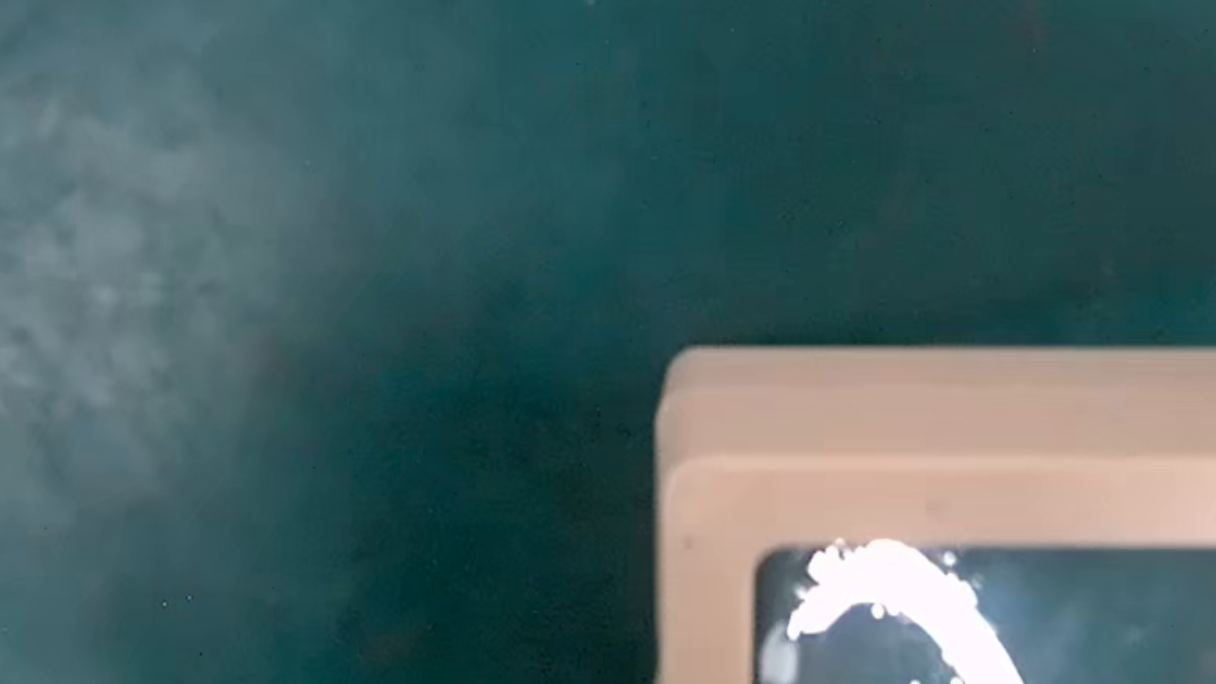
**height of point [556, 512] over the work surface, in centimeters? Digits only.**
0.0

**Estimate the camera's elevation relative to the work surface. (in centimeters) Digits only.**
8.3

